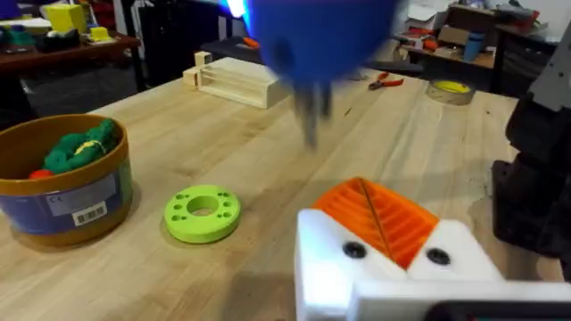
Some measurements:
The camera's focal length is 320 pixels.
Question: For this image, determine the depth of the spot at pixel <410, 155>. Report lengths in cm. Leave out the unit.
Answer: 55.6

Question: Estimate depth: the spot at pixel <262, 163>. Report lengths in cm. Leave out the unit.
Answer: 50.8

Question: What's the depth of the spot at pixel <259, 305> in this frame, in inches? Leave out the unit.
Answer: 12.1

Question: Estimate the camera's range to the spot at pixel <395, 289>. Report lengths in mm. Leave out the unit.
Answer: 86

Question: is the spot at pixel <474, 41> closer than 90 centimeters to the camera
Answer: no

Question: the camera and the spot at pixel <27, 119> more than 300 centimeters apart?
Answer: no

